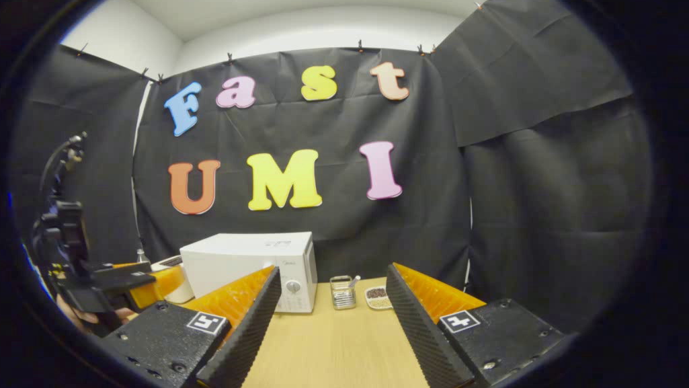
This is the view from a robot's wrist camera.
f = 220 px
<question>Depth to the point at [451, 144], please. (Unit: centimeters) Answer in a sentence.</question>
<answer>Relative to the camera, the point at [451, 144] sits at a depth of 92.2 cm.</answer>
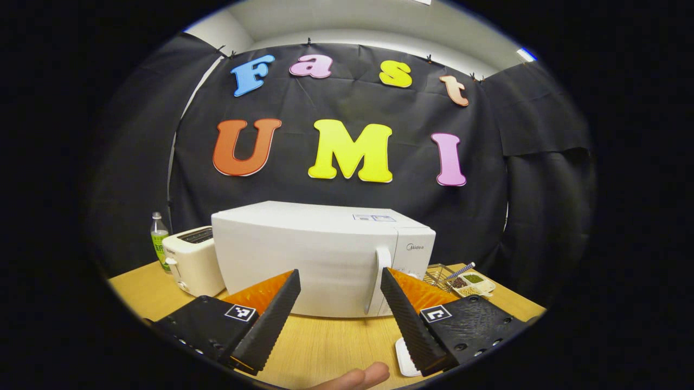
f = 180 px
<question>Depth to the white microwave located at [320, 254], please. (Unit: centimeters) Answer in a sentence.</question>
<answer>Relative to the camera, the white microwave located at [320, 254] sits at a depth of 24.3 cm.</answer>
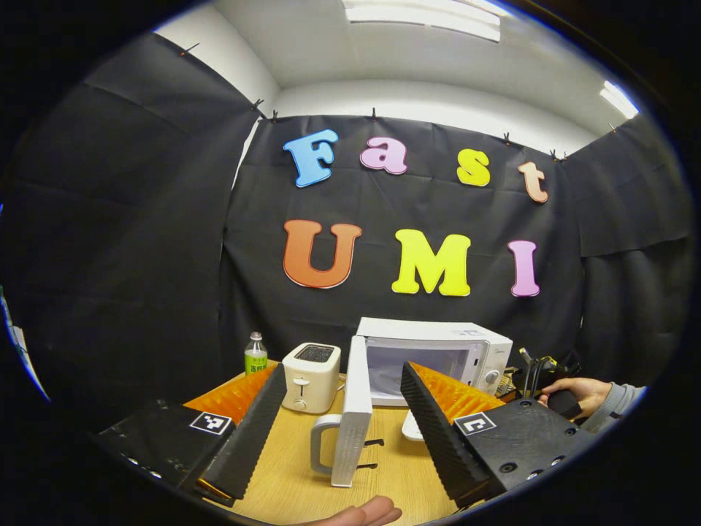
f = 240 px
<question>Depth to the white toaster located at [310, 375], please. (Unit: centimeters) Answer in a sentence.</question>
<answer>Relative to the camera, the white toaster located at [310, 375] sits at a depth of 43.9 cm.</answer>
